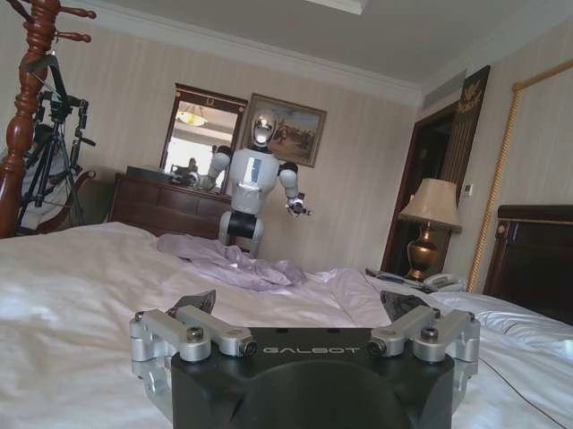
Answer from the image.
From the camera, how far is the surface at (332, 278), in meters? Round it. Tell me briefly.
Looks like 1.7m.
How far does the surface at (332, 278) sit from the surface at (529, 380), in meters? Round it. Tell me briefly.
The distance is about 1.1m.
Of the two, the surface at (476, 297) and the surface at (299, 73), which one is farther back? Tell me briefly.
It would be the surface at (299, 73).
Distance to the surface at (339, 213) exceeds distance to the surface at (226, 13) by how much, in meters? Round it. Tell me briefly.
It's 0.6m deeper.
Guess how far the surface at (529, 380) is from the lens. (in meters) Round it. Tell me briefly.
The surface at (529, 380) sits about 0.6m away.
